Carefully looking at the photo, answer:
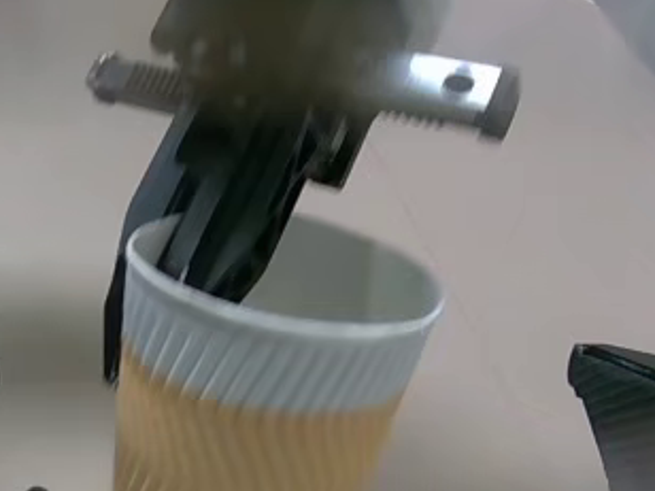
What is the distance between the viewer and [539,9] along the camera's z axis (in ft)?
3.026

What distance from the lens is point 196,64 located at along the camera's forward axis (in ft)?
0.584

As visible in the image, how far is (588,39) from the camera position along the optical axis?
0.920 meters

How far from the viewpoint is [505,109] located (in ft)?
0.586

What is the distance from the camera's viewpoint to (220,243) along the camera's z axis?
183mm

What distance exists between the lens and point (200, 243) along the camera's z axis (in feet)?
0.596

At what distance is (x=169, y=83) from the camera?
0.637 ft
